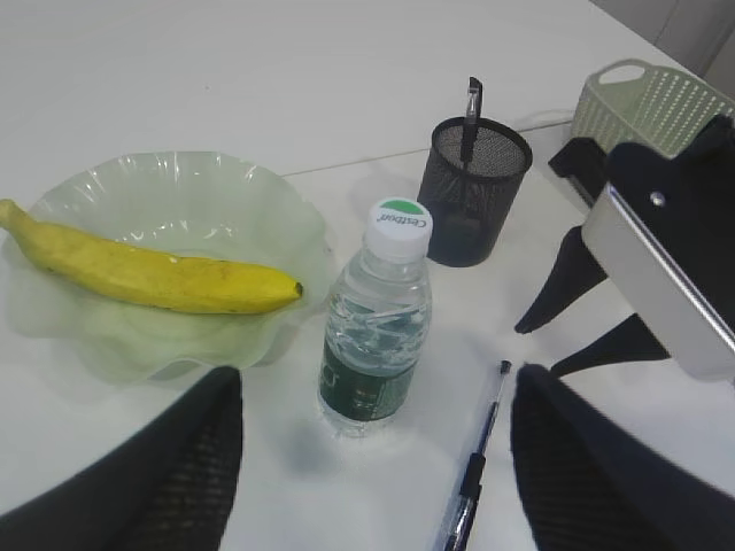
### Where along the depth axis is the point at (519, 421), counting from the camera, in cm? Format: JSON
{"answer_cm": 11.4}

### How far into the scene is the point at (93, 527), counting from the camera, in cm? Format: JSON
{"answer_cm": 6.5}

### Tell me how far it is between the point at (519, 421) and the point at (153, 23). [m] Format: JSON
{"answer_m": 0.769}

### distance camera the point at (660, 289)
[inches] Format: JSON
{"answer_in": 8.2}

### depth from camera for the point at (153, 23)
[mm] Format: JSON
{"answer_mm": 734}

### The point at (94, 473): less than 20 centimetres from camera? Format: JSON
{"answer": true}

